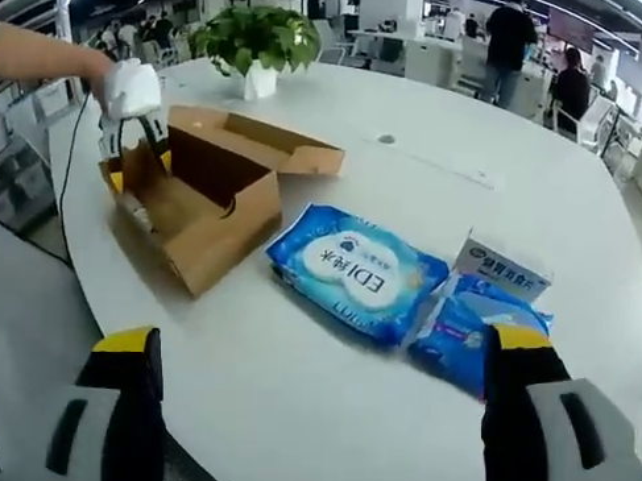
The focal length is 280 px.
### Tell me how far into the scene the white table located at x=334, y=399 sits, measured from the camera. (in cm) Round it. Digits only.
22

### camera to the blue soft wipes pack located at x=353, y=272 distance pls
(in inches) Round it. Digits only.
11

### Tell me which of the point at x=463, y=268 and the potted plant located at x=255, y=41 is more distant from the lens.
potted plant located at x=255, y=41

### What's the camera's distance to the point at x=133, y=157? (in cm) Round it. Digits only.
39

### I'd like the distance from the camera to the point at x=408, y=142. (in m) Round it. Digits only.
0.54

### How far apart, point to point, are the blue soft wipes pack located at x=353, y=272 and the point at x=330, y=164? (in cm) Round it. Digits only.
19

